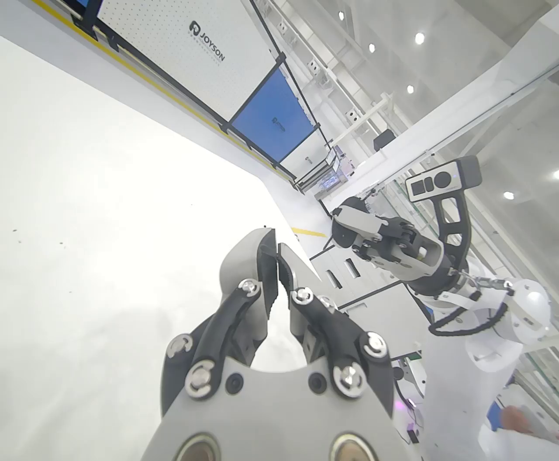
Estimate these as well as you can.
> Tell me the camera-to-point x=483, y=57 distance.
2.17 metres
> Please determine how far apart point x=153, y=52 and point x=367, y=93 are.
4.22 metres
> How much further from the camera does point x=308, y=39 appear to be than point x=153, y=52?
2.74 metres
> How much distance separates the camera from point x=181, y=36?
1.43 metres
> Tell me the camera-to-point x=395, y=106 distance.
3.90 metres
